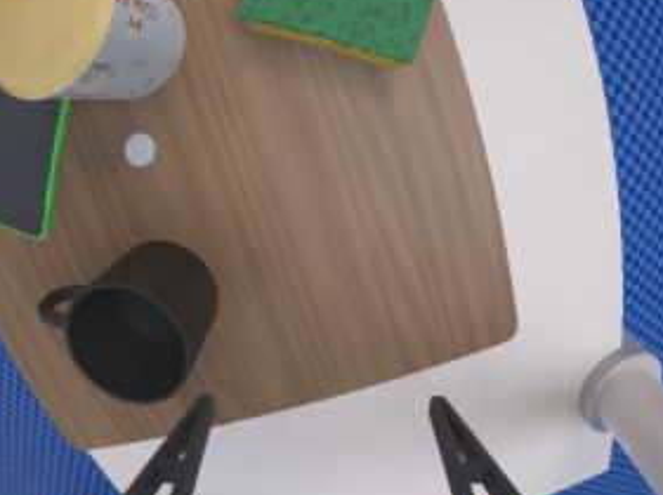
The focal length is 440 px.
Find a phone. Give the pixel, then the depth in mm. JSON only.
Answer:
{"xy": [22, 161], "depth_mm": 252}

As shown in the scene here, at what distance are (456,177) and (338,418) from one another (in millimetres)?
206

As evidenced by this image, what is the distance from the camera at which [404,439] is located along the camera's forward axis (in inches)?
13.40

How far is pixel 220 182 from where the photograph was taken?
0.272 metres

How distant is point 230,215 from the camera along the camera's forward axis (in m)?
0.279

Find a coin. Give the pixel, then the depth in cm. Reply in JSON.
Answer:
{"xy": [140, 149], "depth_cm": 26.1}

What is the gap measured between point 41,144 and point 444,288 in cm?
30.2

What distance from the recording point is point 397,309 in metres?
0.302

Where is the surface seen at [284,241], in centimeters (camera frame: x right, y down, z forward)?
(-3.1, -0.4, 28.5)

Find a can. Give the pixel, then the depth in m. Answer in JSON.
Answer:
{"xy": [79, 27], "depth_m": 0.140}

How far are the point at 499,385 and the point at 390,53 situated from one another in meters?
0.266

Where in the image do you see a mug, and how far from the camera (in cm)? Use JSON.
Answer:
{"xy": [135, 328], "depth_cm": 29.7}

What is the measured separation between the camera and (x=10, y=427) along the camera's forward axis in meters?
1.412

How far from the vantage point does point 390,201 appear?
0.914ft

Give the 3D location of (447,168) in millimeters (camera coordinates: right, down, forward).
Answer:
(75, -52, 273)

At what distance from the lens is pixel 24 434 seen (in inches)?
55.98

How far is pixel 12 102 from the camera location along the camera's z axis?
0.784ft

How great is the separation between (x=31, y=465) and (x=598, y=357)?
2.170m
